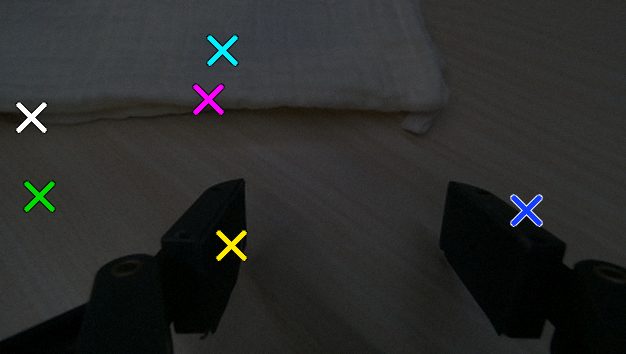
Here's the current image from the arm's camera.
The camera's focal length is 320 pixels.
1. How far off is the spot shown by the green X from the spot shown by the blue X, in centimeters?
18.6 centimetres
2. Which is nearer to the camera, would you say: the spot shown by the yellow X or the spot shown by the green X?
the spot shown by the yellow X
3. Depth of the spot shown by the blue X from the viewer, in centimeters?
11.5 centimetres
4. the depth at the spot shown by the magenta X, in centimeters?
13.7 centimetres
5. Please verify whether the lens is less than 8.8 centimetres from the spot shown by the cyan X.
no
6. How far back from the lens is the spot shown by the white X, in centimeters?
14.6 centimetres
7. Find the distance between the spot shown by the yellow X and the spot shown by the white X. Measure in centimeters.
13.6 centimetres
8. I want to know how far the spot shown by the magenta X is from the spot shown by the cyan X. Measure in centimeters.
3.0 centimetres
